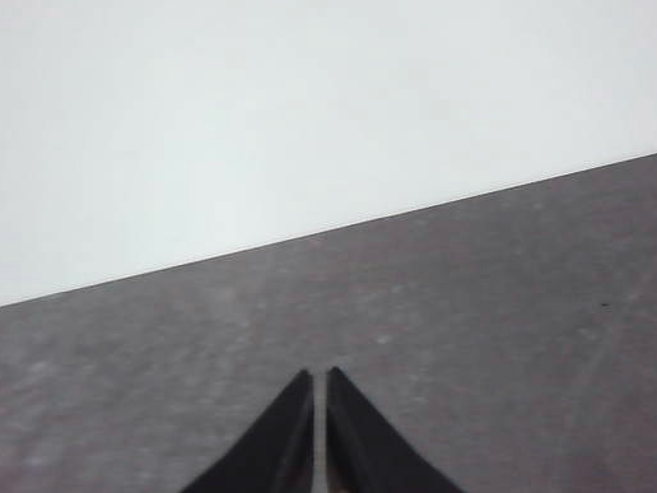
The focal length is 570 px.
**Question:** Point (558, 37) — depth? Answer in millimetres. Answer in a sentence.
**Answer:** Looking through the camera, point (558, 37) is about 669 millimetres away.

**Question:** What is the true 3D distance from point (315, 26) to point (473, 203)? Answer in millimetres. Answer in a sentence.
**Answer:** Going straight from point (315, 26) to point (473, 203) covers 293 millimetres.

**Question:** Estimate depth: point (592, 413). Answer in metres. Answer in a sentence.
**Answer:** In this image, the depth of point (592, 413) is roughly 0.386 metres.

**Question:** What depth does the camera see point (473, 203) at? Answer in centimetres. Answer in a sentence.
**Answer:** Point (473, 203) lies at roughly 74.0 centimetres from the camera.

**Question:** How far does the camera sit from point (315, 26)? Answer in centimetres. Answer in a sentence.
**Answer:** In camera coordinates, point (315, 26) has a depth of 67.8 centimetres.

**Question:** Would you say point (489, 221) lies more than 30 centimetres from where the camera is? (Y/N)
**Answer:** Y.

